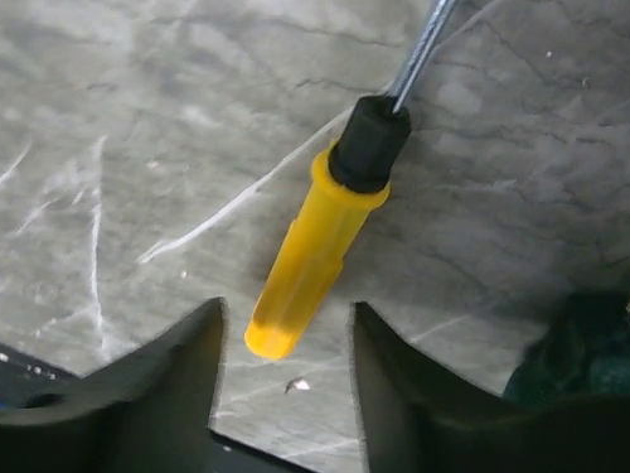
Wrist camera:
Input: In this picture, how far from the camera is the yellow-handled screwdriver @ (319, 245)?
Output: 12.7 cm.
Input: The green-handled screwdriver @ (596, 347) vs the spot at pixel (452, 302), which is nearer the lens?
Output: The green-handled screwdriver @ (596, 347).
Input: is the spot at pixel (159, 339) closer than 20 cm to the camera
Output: Yes.
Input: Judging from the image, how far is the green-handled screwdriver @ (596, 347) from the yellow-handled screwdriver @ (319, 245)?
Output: 7.6 cm.
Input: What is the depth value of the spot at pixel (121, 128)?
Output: 13.3 cm.
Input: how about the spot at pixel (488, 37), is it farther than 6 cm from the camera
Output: Yes.
